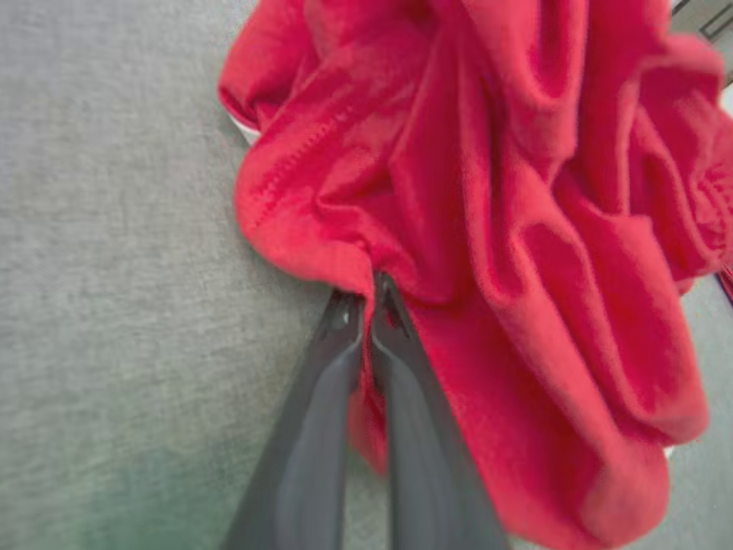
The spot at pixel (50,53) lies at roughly 0.11m from the camera.
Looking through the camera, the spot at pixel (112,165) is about 0.10m away.
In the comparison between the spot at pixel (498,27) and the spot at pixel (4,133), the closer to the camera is the spot at pixel (498,27).
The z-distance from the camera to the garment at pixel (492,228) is 0.08m.
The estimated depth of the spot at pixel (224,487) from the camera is 0.08m.
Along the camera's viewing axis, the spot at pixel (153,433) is 0.08m out.
